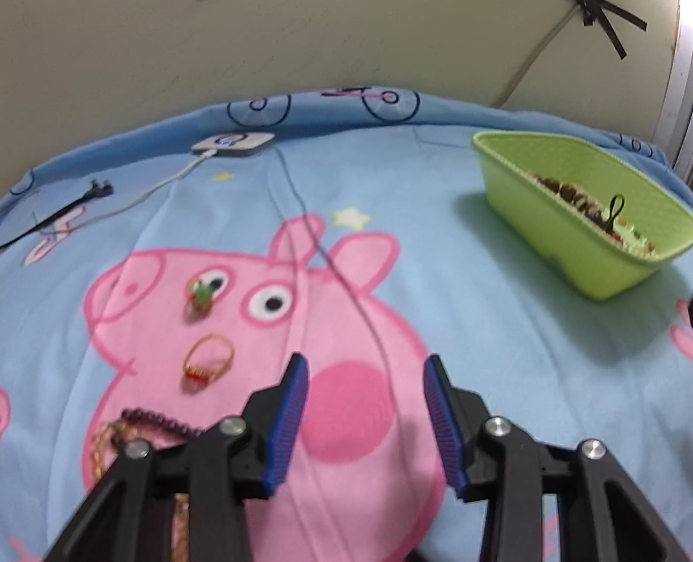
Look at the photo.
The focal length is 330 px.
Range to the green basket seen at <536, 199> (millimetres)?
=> Estimated at 171 millimeters.
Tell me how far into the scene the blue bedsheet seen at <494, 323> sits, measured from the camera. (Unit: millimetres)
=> Close to 161 millimeters.
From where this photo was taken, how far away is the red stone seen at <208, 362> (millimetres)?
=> 150 millimeters or so.
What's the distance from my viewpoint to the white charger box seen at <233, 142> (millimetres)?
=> The depth is 337 millimeters.
